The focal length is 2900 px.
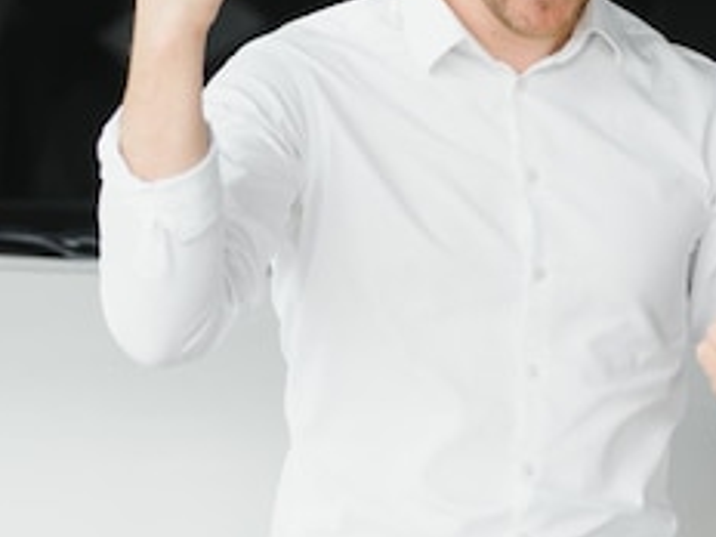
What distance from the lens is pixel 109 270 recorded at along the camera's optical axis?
66.3 inches

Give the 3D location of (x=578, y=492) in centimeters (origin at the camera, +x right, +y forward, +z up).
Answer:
(14, 182, -14)

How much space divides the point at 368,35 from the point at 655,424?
1.02ft

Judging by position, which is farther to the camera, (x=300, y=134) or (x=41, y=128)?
(x=41, y=128)

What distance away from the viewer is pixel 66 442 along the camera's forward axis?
7.15ft

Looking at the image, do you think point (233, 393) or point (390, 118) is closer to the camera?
point (390, 118)

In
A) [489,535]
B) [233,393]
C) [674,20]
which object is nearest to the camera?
[489,535]

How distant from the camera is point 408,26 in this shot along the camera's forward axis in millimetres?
1839

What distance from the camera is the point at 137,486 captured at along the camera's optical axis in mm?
2120

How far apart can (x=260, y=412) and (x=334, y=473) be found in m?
0.39

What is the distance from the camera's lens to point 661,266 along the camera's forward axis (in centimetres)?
185

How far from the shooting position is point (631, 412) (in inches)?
72.3

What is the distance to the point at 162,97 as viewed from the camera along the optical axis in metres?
1.62

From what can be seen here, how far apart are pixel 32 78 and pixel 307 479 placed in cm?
138

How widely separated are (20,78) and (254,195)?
1398 mm

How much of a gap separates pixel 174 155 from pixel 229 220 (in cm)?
14

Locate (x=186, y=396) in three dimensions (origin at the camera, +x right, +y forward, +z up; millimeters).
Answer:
(-132, 2255, -99)

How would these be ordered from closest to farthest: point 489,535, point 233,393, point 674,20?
point 489,535
point 233,393
point 674,20

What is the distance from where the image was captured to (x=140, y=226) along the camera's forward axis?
1.65m

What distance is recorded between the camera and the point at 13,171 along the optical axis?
9.97 ft

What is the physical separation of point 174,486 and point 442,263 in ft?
1.28

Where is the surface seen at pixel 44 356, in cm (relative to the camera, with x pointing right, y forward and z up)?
(-25, 234, -7)

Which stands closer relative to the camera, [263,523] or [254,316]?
[263,523]
